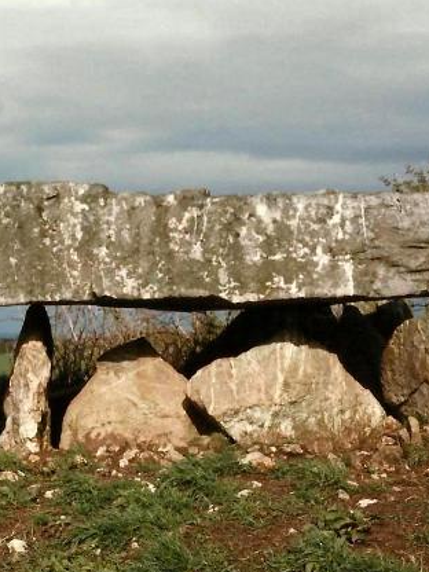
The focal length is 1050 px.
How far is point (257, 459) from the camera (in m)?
10.406
